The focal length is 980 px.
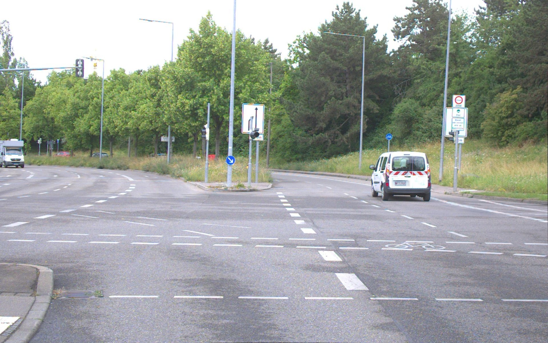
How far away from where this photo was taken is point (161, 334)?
27.4 ft

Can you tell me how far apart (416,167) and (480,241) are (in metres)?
16.8

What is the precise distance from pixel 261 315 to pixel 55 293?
8.07 ft

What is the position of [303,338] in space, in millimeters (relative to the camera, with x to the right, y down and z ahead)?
(260, 1402, 8097)

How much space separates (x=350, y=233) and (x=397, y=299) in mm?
9200

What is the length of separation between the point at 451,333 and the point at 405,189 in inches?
1052

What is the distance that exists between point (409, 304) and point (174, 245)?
22.1 ft

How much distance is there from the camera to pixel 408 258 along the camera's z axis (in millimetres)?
14628

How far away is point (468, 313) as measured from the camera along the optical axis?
944 cm

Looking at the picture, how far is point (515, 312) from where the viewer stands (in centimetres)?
966

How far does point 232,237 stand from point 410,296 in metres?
7.84

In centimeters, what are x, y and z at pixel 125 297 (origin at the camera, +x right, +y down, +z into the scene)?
(-154, 135, 1028)

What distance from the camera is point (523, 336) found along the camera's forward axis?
8.33m

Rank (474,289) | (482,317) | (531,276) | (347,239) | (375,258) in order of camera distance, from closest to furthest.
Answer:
(482,317) → (474,289) → (531,276) → (375,258) → (347,239)

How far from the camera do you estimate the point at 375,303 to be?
10106mm

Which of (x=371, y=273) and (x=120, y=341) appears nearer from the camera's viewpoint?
(x=120, y=341)

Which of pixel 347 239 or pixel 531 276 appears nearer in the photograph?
pixel 531 276

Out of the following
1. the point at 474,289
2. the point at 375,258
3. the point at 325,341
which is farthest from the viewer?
the point at 375,258

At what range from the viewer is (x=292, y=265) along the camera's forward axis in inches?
530

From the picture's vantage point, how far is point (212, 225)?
843 inches

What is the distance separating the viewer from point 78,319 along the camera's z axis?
9.03 m

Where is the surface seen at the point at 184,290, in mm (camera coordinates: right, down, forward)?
(-968, 1341, 10827)
